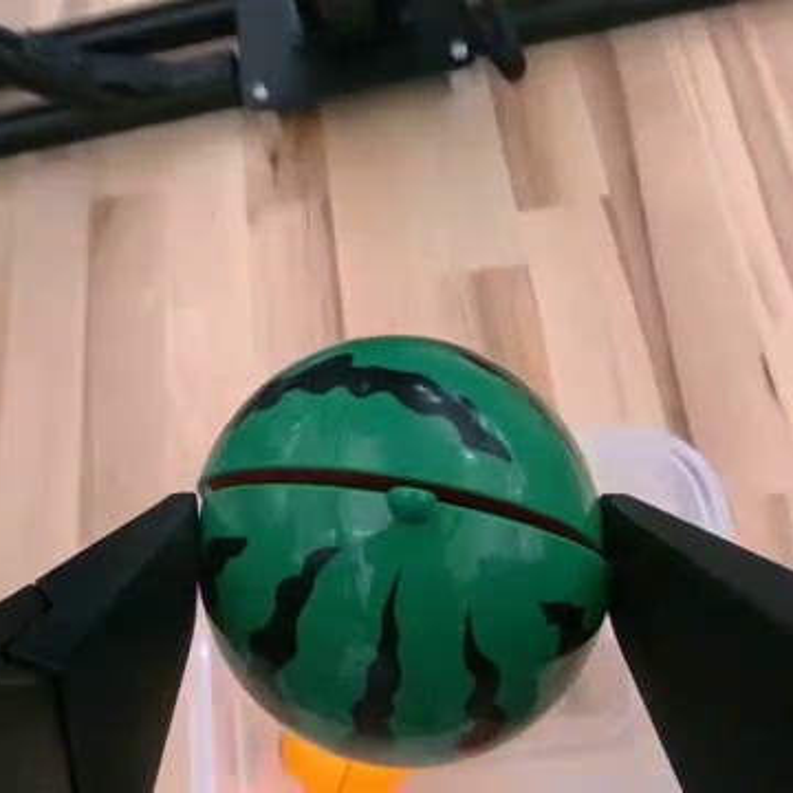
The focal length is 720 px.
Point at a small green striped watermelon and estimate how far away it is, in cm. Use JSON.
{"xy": [404, 569], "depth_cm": 8.2}
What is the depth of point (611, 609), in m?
0.101
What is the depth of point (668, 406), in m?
0.314
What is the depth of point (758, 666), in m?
0.073
